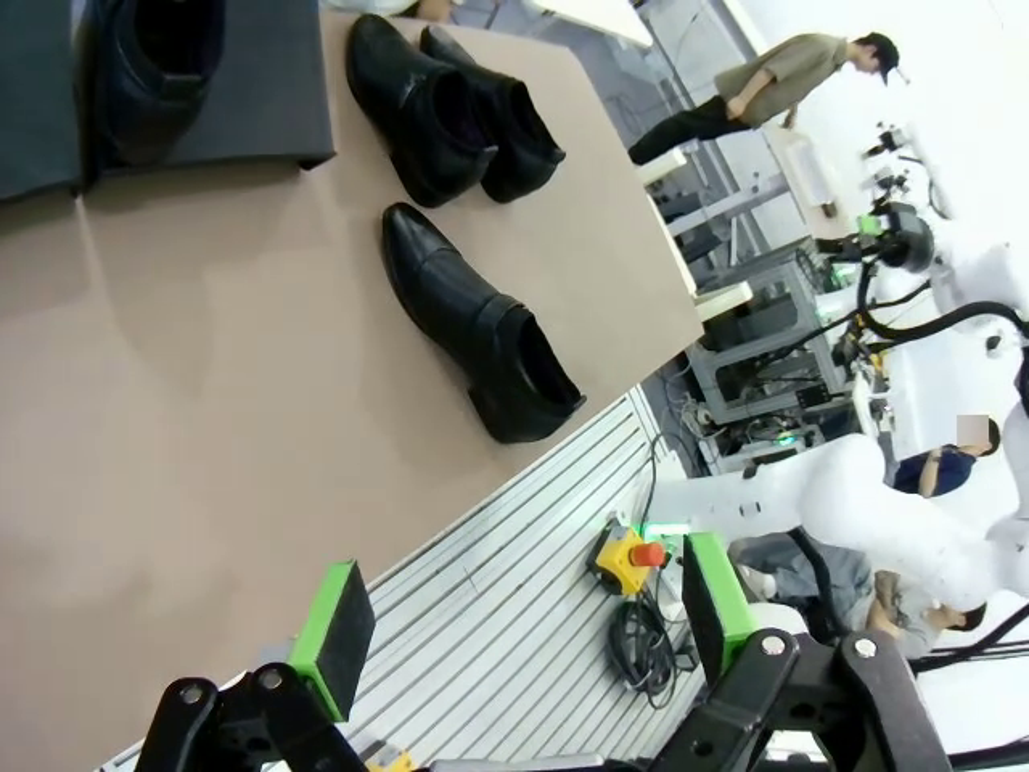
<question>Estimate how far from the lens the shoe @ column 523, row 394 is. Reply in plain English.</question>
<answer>Around 54 cm.</answer>
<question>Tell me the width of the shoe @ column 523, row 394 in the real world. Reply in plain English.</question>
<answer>It's about 8 cm across.</answer>
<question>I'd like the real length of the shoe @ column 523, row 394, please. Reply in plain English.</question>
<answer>Maybe 27 cm.</answer>
